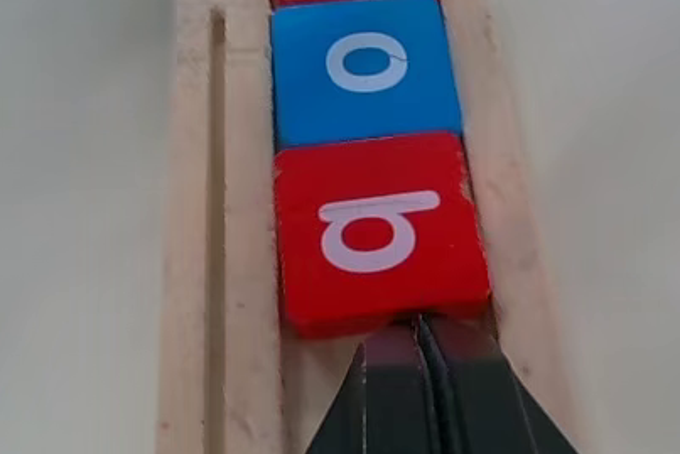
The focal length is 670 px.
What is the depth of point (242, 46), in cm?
12.0
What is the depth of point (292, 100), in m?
0.11
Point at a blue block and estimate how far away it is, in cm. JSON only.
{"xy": [361, 64], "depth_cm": 11.3}
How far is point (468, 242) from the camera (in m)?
0.10
